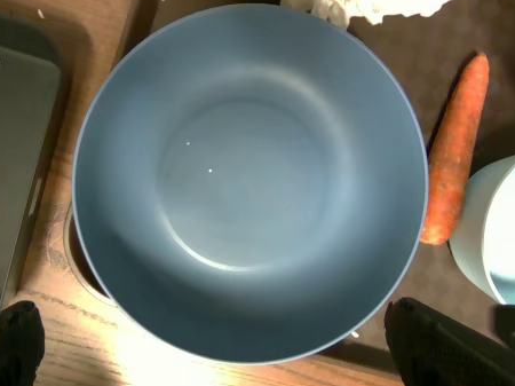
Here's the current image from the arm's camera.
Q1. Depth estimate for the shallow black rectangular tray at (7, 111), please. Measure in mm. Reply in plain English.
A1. From where the picture was taken, the shallow black rectangular tray at (7, 111) is about 238 mm away.

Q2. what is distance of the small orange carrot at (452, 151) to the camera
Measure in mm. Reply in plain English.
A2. Seen from the camera, the small orange carrot at (452, 151) lies at a depth of 244 mm.

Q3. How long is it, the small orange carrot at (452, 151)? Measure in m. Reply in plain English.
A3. A ruler laid along the small orange carrot at (452, 151) would read about 0.130 m.

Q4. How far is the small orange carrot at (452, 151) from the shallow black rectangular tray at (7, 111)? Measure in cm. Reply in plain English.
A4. The small orange carrot at (452, 151) and the shallow black rectangular tray at (7, 111) sit about 29.3 cm from each other.

